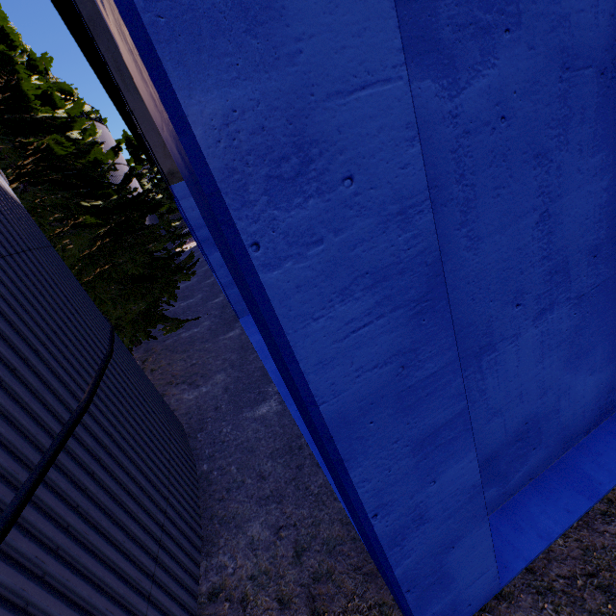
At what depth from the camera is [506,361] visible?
2895 millimetres

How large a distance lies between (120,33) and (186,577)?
5.31m

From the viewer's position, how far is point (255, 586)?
3.85 metres

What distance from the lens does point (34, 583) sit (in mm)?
2285

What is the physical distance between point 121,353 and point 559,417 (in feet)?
21.6

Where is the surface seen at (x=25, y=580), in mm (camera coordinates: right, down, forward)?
(-2057, 1986, 2242)

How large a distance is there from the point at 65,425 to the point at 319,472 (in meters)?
3.49

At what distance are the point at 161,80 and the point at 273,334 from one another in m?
1.01

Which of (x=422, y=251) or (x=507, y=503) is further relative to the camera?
(x=507, y=503)

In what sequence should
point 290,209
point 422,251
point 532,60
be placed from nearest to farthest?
point 290,209 < point 422,251 < point 532,60

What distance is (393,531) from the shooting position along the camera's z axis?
2.12 meters

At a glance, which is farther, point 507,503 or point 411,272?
point 507,503

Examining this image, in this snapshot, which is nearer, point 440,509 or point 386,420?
point 386,420

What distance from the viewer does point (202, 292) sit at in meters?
17.4

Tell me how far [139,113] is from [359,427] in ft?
35.6

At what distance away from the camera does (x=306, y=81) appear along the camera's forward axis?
3.71 feet

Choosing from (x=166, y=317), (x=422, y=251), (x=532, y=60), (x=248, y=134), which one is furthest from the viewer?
(x=166, y=317)

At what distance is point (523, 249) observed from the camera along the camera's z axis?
2.55 m

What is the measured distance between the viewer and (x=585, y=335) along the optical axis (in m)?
3.29

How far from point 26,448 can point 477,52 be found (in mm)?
4513

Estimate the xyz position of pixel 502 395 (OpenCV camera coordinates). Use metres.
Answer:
(1.91, 0.86, 3.02)

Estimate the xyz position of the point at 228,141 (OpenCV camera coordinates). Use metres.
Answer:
(-0.28, -0.59, 1.09)

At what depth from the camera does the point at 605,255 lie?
3.02 meters
